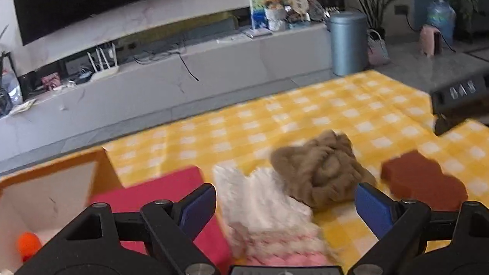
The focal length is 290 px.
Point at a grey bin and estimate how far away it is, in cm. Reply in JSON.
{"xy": [348, 27], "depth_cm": 159.9}
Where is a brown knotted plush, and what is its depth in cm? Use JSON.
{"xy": [321, 172], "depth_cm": 32.6}
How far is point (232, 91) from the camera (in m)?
1.712
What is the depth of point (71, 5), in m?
1.262
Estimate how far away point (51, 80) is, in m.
1.445
